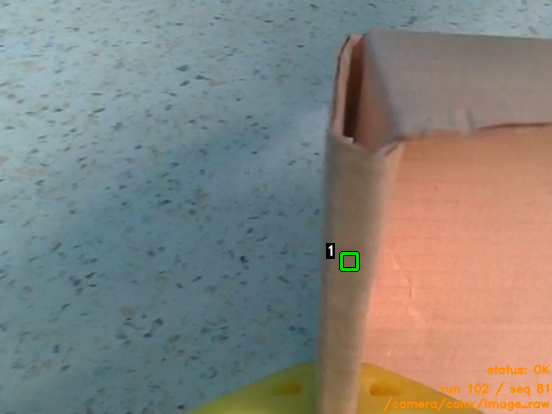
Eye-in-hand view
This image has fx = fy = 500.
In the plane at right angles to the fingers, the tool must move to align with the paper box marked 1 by 0.00 m right and 0.04 m up.
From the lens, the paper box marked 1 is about 0.05 m away.
